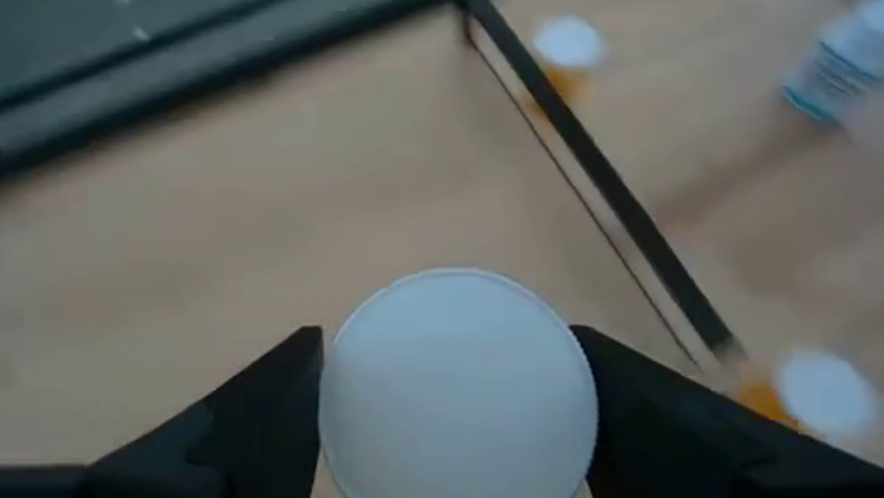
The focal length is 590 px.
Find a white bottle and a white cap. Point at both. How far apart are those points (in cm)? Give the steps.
White bottle: at (870, 44), depth ≈ 40.2 cm
White cap: at (569, 42), depth ≈ 42.3 cm
Offset in the image plane ≈ 20.2 cm
Depth offset = 42.3 - 40.2 = 2.1 cm
Straight-line distance = √(offset in the image plane² + depth offset²) = √(20.2² + 2.1²) = 20.3 cm
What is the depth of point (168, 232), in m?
0.278
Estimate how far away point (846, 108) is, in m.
0.446
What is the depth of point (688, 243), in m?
0.425
